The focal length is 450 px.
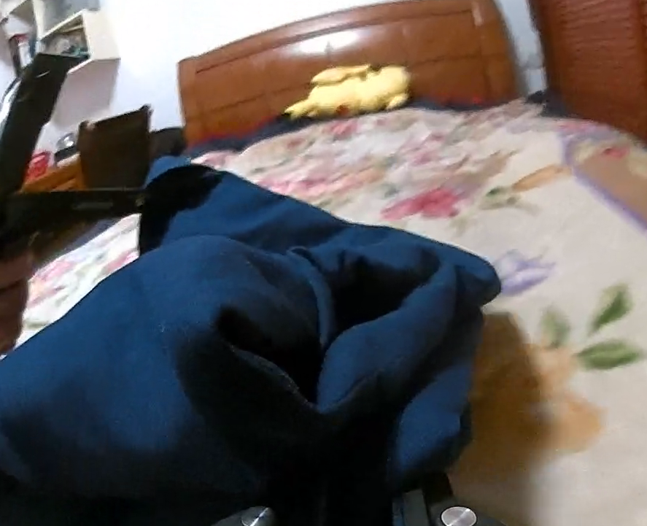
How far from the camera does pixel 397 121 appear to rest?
1.47 meters

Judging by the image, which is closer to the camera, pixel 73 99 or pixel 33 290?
pixel 33 290

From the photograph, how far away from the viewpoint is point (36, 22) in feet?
5.73

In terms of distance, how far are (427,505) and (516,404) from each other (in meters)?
0.20

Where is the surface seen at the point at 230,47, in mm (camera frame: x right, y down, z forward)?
(-432, -991, 1863)

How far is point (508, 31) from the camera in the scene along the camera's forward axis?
1659 mm

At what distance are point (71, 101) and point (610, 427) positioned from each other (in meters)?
2.67

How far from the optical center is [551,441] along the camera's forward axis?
0.712 ft

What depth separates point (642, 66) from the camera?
2.314 ft

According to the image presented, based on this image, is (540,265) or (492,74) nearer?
(540,265)

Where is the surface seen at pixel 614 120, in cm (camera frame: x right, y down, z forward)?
(73.3, -39.0, 94.2)

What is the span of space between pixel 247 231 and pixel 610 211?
1.352 ft

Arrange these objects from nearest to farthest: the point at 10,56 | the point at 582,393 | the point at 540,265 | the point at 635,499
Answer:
1. the point at 635,499
2. the point at 582,393
3. the point at 540,265
4. the point at 10,56

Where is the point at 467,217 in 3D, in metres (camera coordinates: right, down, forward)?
(0.185, -0.062, 0.561)

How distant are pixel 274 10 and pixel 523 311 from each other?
1.92 metres

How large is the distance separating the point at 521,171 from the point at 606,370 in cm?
46.1

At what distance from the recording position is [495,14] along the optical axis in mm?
1594

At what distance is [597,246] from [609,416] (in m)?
0.23

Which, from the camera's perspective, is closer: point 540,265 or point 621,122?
point 540,265

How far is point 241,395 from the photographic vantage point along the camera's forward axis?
94mm

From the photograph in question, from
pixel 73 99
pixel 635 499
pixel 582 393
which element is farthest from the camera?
pixel 73 99

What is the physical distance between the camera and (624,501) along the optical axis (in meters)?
0.16

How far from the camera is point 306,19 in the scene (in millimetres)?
1770
